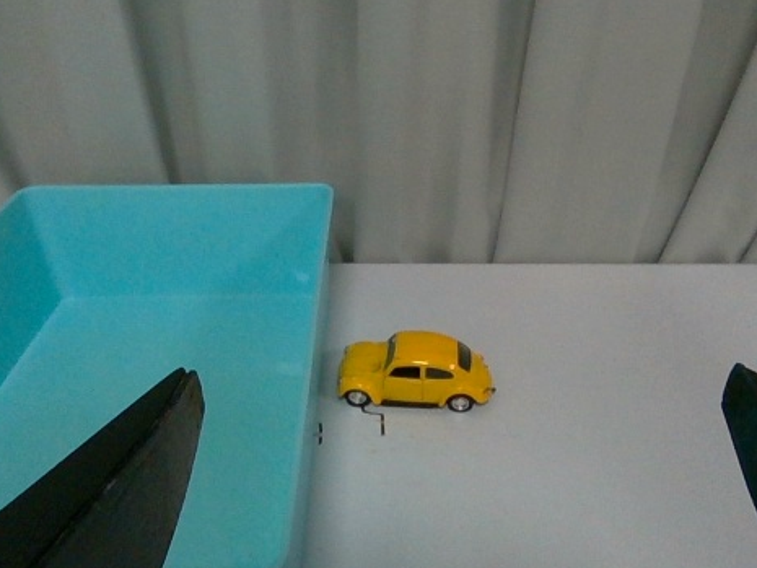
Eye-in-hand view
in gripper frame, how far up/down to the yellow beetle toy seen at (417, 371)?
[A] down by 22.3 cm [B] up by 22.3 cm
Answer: A
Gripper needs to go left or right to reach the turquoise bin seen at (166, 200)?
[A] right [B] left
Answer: B
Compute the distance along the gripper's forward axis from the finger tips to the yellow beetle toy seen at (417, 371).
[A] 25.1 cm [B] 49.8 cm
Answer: A
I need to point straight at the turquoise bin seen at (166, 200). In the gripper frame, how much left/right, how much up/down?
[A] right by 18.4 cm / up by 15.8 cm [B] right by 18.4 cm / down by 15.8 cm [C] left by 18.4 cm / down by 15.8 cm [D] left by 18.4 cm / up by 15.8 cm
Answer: C
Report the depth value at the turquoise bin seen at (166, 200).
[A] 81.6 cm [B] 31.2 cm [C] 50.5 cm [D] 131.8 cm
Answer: C
